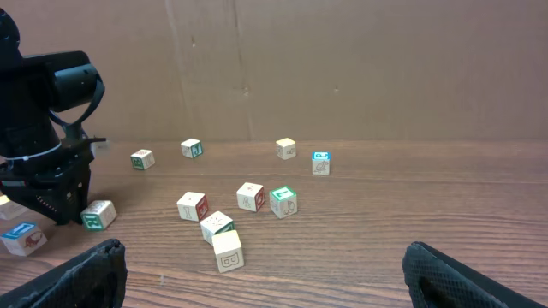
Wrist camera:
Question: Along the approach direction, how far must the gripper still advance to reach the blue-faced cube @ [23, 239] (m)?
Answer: Looking down the gripper's axis, the fingertips are behind the blue-faced cube @ [23, 239] by 0.205 metres.

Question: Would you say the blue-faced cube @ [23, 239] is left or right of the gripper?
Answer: Relative to my fingers, the blue-faced cube @ [23, 239] is on my left.

